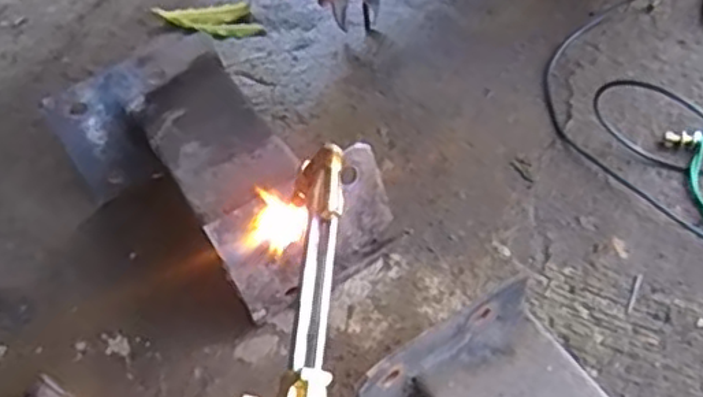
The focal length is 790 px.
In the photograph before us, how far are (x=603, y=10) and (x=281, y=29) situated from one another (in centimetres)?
36.4

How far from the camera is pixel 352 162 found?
0.624m

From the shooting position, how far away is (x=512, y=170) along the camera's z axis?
2.443 ft

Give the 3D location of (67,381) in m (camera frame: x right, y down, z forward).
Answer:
(-0.241, 0.155, 0.683)

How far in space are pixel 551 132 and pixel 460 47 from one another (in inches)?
6.29

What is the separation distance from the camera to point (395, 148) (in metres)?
0.783

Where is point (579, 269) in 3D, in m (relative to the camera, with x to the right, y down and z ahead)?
(0.196, 0.061, 0.673)

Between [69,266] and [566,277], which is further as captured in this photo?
[69,266]

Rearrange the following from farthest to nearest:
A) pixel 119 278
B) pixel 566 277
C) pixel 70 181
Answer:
pixel 70 181
pixel 119 278
pixel 566 277

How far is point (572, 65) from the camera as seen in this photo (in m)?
0.812

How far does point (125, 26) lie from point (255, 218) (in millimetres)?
466

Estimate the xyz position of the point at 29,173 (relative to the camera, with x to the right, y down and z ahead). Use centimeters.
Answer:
(-33.3, -2.6, 83.6)

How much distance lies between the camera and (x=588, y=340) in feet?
2.077

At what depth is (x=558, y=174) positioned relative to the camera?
73.5cm

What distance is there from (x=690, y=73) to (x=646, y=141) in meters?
0.098

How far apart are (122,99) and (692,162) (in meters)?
0.528

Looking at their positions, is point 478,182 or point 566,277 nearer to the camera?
point 566,277

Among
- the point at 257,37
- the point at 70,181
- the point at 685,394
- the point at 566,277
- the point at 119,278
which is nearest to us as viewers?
the point at 685,394

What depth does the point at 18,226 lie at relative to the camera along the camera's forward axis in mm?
790

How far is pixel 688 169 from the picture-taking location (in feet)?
2.318

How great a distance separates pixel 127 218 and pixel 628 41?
54.1 centimetres

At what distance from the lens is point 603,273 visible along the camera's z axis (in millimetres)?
666

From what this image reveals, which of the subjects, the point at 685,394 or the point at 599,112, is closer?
the point at 685,394
